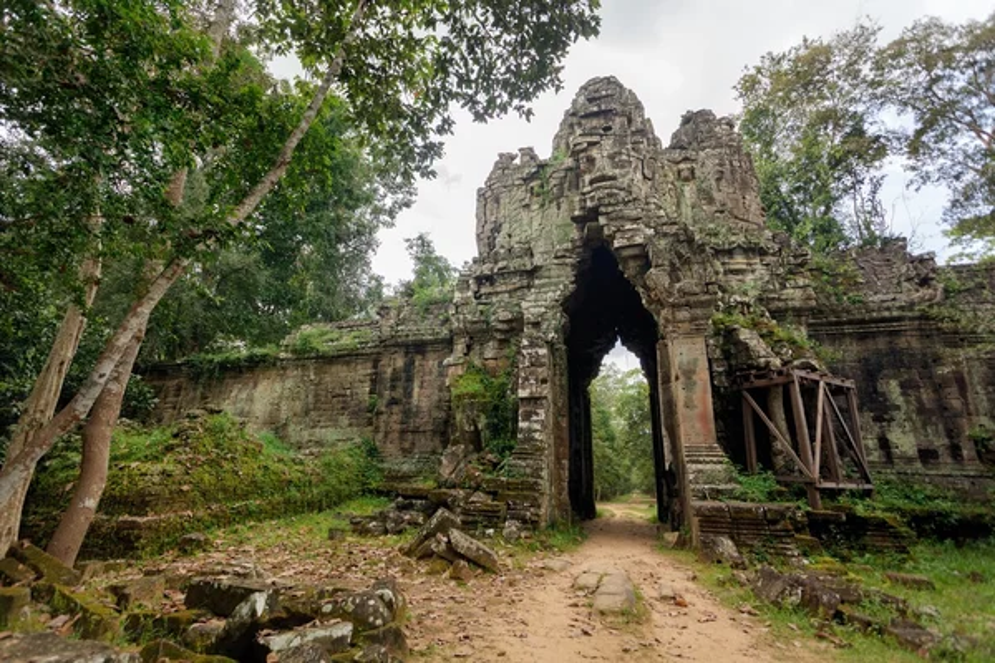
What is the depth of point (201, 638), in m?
3.369
